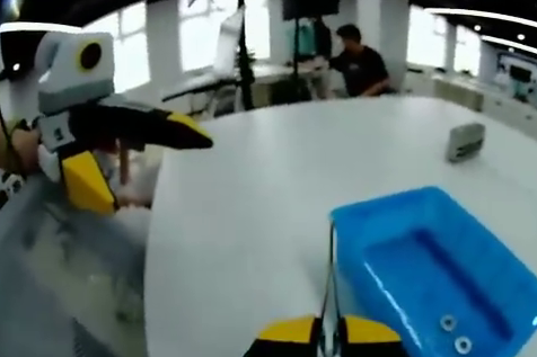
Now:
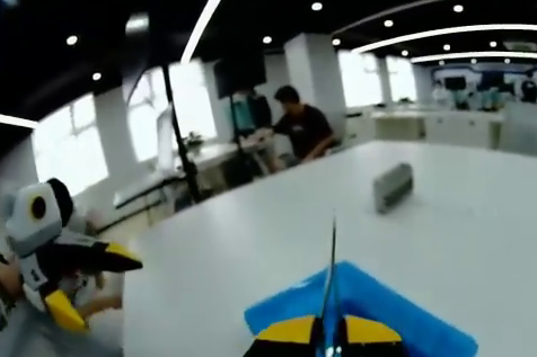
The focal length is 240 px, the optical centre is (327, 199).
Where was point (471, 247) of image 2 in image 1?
[529, 222]
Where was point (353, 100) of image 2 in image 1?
[414, 57]
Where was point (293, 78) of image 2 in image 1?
[360, 19]
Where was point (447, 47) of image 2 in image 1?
[521, 37]
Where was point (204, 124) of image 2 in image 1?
[260, 43]
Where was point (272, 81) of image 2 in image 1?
[341, 15]
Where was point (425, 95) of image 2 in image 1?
[488, 74]
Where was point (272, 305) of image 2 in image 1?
[359, 214]
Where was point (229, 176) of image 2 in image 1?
[275, 99]
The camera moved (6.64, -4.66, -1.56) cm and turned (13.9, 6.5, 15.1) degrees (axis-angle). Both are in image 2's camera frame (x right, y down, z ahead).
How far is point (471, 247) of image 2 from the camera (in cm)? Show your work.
In image 1: (529, 222)
Lens distortion: too large to triangulate
Estimated depth ≈ 30.5 cm
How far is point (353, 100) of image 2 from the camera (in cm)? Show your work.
In image 1: (414, 57)
Lens distortion: too large to triangulate
Estimated depth ≈ 489.3 cm
